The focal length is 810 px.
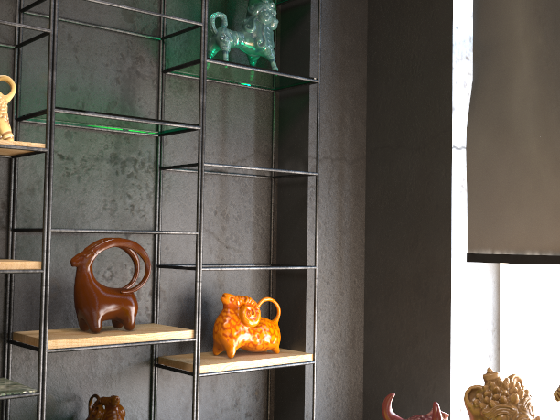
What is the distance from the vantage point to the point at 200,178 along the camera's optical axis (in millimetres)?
2603

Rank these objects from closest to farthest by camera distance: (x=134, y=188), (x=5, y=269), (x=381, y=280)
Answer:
(x=5, y=269) < (x=134, y=188) < (x=381, y=280)

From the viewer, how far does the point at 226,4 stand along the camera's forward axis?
9.87 ft

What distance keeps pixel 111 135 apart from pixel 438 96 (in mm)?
1159

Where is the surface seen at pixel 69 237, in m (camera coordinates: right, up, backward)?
(-0.67, -0.09, -2.62)

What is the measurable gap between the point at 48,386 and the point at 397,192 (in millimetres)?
1400

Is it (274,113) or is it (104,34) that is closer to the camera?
(104,34)

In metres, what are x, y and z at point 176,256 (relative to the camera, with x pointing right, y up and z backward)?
(-0.36, -0.16, -2.86)

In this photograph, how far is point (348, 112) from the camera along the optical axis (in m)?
3.13

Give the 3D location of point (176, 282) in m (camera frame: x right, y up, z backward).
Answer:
(-0.36, -0.25, -2.85)

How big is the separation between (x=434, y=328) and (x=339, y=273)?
427 mm

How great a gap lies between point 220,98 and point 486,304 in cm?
124

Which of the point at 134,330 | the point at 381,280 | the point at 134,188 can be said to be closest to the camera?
the point at 134,330

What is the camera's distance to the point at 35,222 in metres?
2.55

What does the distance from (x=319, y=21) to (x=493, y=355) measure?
4.54 ft

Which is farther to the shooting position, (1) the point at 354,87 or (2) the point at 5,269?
(1) the point at 354,87

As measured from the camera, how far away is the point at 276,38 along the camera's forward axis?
3.15m

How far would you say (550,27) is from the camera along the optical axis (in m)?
2.54

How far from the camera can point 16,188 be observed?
2.51 metres

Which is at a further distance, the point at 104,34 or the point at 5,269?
the point at 104,34

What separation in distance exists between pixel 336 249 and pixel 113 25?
114 centimetres

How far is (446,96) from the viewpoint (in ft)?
9.41

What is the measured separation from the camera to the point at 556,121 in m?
2.52
